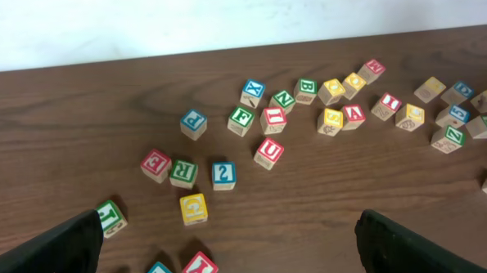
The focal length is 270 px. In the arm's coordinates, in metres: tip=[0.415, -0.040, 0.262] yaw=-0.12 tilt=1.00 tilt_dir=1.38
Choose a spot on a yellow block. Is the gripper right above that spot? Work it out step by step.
Yellow block: pixel (194, 208)
Where the gripper would land: (202, 268)
Error right in the image: about -0.014 m
Error up in the image: about 0.067 m
Image right, in the arm's axes = (cos(yaw), sin(yaw)) = (cos(-0.12), sin(-0.12)) = (0.993, -0.120)
Image up, in the arm's axes = (-sin(yaw), cos(yaw)) = (0.120, 0.993)
Move = error right * image right + error up * image up = -0.014 * (0.993, -0.120) + 0.067 * (0.120, 0.993) = (-0.006, 0.068) m
Target = tip + move = (0.415, -0.040) + (-0.006, 0.068) = (0.409, 0.028) m
Distance to move = sqrt((-0.006)^2 + 0.068^2) = 0.068 m
Lined up (within 0.02 m)? 0.068 >= 0.02, so no
